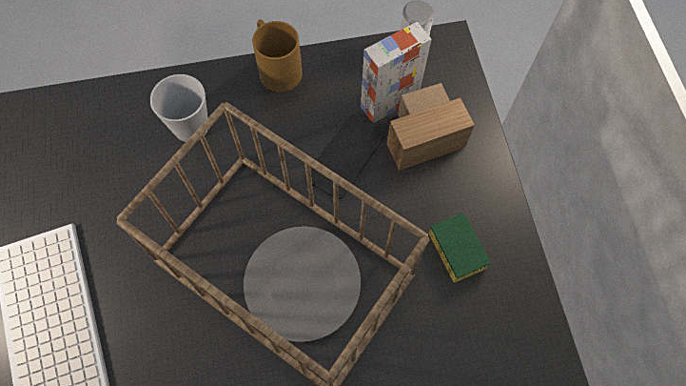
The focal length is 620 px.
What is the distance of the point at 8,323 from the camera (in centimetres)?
95.7

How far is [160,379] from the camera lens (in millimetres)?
940

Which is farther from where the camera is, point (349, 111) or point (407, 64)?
point (349, 111)

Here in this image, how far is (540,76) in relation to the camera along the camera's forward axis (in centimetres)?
139.0

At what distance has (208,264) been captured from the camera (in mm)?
1008

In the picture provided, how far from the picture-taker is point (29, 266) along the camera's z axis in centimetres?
98.9

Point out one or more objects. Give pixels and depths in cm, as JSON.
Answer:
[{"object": "cup", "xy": [180, 105], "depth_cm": 109.0}, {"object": "box", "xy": [393, 71], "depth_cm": 98.3}, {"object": "block", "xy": [429, 133], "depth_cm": 100.9}, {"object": "keyboard", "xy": [50, 328], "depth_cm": 95.4}]

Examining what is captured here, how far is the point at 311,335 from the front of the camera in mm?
952

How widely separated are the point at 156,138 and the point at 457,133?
0.526 meters

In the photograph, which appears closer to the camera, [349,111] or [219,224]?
[219,224]

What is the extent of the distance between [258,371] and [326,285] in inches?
6.57

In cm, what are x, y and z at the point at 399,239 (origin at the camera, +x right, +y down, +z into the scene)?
(9.4, 7.7, 102.6)

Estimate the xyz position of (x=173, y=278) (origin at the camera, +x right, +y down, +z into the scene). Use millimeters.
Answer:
(-273, 138, 999)

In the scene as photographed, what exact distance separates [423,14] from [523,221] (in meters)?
0.388

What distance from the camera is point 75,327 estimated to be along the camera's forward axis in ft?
3.134

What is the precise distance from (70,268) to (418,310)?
1.826 ft

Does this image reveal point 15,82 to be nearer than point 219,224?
No

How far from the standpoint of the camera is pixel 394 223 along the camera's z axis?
851 millimetres
